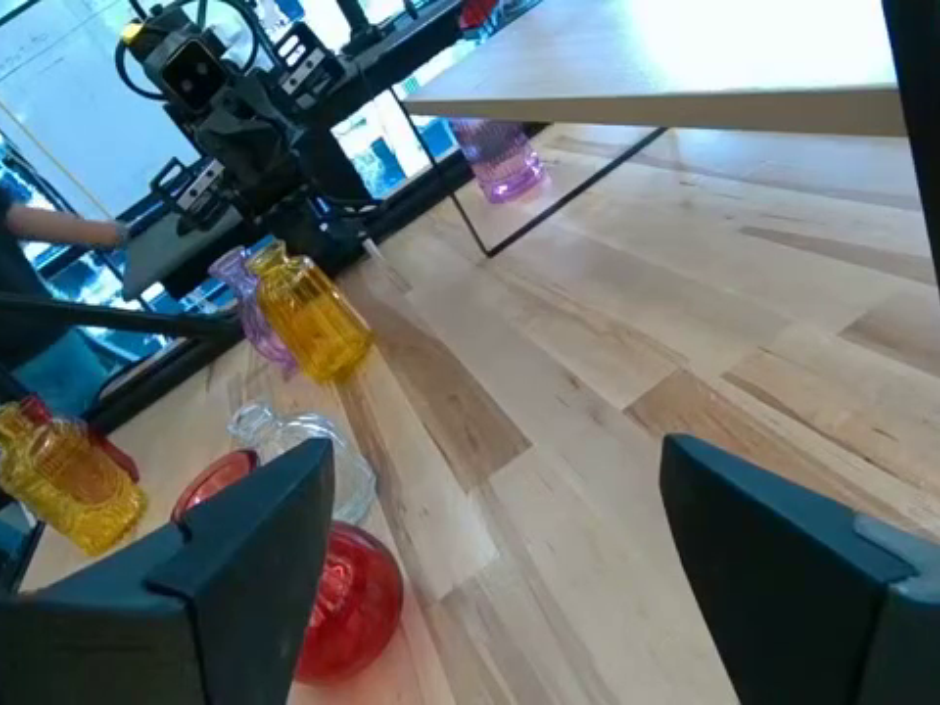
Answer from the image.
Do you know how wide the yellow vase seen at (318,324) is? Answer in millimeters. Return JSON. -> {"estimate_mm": 59}
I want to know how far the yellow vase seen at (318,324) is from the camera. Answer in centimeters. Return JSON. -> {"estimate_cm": 50.5}
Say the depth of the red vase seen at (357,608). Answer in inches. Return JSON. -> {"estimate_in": 10.5}
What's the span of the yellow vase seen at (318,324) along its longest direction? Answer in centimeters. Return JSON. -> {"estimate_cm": 12.1}
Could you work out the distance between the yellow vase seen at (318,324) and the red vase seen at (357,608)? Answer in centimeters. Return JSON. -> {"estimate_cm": 28.0}
